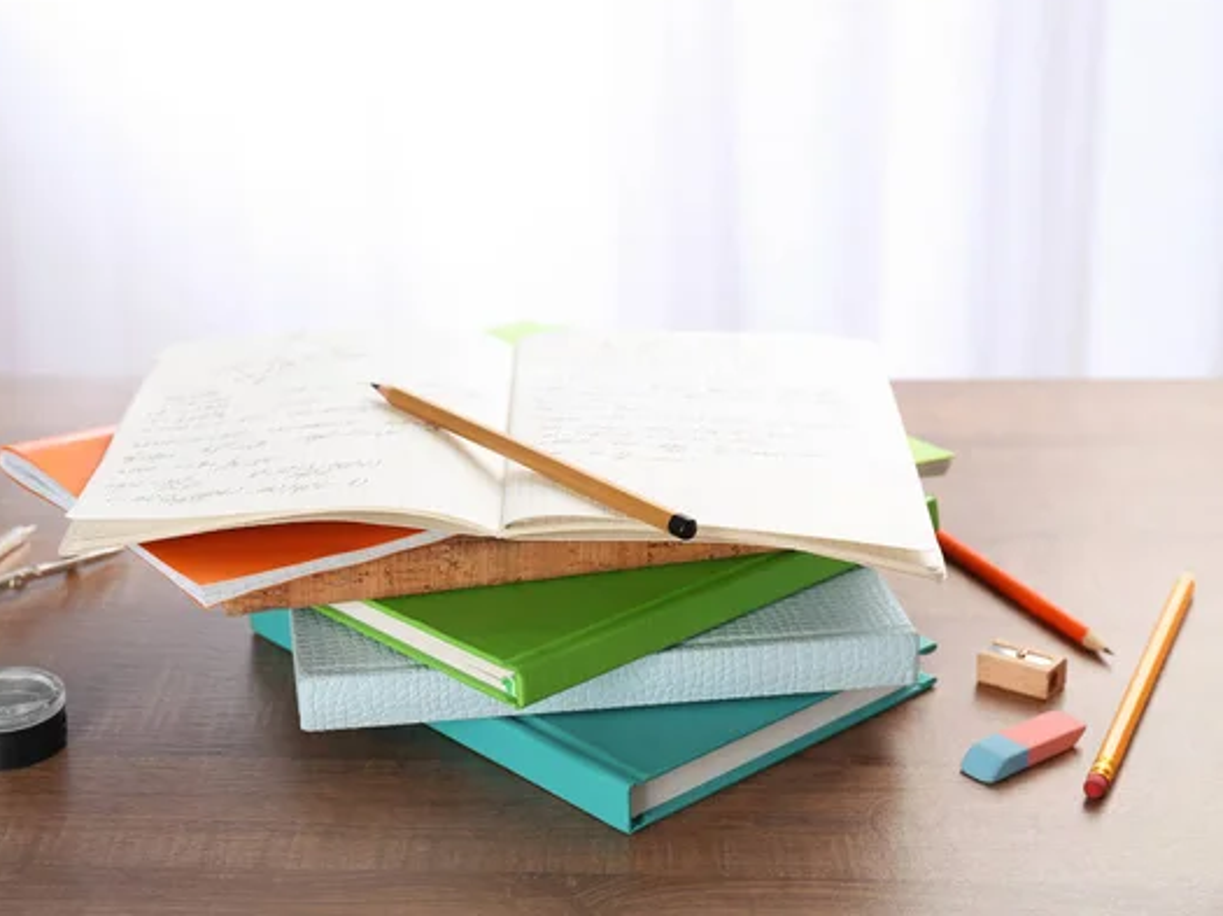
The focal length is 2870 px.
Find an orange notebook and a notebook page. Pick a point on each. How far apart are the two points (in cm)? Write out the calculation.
Orange notebook: at (220, 548), depth ≈ 97.9 cm
Notebook page: at (304, 430), depth ≈ 105.0 cm
Offset across the image ≈ 4.7 cm
Depth offset = 105.0 - 97.9 = 7.1 cm
Distance = √(offset across the image² + depth offset²) = √(4.7² + 7.1²) = 8.5 cm
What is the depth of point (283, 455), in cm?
102.0
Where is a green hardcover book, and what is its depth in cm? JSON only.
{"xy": [576, 621], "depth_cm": 96.8}
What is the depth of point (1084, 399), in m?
1.368
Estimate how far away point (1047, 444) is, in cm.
130.2
